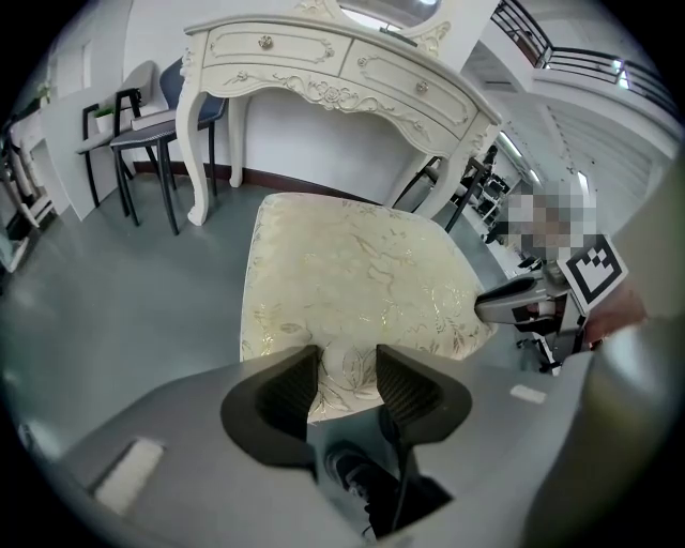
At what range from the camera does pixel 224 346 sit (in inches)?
15.39

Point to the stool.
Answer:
[352,268]

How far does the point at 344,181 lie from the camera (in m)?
0.89

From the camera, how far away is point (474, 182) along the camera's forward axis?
691mm

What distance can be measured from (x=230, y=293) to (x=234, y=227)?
1.102 ft

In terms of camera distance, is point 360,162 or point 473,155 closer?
point 473,155

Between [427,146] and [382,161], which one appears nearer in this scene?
[427,146]

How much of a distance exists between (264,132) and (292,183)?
1.082 feet

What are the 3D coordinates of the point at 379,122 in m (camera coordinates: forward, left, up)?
(0.621, -0.170, 0.740)

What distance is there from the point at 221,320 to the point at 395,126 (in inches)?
30.78

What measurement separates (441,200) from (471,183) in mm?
472

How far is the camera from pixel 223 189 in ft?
2.45

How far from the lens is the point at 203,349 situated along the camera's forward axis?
1.179 ft

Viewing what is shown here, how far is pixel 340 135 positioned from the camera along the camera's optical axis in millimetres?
680

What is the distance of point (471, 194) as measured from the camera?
74.6 centimetres

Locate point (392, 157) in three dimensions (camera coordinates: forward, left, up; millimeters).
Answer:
(768, -261, 631)

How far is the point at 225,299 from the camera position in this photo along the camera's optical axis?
467 mm

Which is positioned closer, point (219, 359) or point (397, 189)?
point (219, 359)
